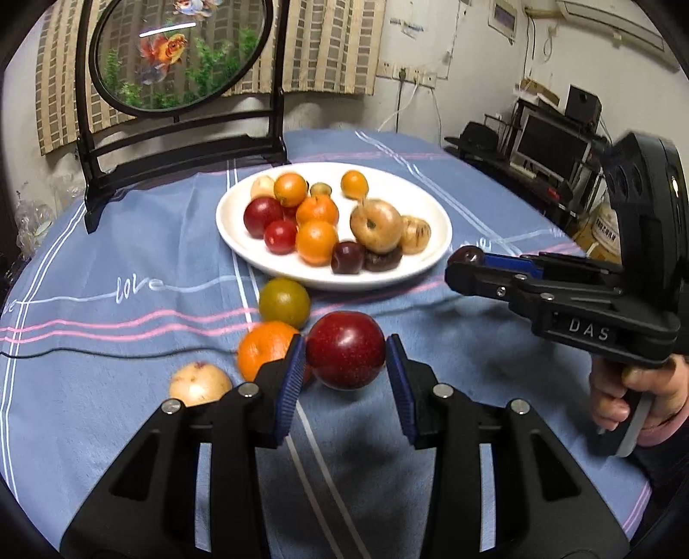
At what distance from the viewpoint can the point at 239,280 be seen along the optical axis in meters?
0.218

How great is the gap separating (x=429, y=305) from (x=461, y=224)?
0.165 meters

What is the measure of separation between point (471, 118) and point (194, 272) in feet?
5.099

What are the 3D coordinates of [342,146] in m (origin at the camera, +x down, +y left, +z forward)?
(-0.259, 0.005, 0.501)

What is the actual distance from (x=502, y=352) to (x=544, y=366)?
0.049m

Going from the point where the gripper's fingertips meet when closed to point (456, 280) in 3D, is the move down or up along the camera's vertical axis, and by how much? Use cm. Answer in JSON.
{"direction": "up", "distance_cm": 3.0}

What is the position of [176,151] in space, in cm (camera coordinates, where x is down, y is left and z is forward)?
(-19.8, 27.5, 33.6)

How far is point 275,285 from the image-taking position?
18.0 centimetres

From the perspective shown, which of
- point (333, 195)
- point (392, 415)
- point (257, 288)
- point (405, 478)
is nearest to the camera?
point (405, 478)

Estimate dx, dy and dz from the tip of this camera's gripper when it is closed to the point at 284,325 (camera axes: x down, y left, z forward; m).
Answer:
(-0.003, 0.036, 0.026)

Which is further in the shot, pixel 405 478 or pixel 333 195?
pixel 333 195

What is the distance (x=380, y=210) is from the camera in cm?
20.5

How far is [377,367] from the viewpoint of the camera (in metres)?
0.115

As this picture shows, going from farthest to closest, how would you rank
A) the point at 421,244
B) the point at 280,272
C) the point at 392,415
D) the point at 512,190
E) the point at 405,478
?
the point at 512,190, the point at 421,244, the point at 280,272, the point at 392,415, the point at 405,478

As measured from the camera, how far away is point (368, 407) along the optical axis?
0.505 ft

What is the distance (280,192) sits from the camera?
0.247 metres

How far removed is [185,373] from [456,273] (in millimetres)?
172

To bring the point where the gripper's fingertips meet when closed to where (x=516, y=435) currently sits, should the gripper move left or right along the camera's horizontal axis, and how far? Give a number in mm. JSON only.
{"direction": "right", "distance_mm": 47}

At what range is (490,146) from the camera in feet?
3.403

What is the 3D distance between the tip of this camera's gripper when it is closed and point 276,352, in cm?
3.9

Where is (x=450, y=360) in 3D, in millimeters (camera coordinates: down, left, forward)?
(68, -81, 184)

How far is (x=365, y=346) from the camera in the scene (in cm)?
11.0

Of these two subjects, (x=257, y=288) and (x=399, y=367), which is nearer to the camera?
(x=399, y=367)

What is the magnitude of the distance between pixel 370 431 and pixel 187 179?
0.440m

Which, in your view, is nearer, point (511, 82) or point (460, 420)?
point (460, 420)

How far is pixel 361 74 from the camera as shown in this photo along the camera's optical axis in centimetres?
80.1
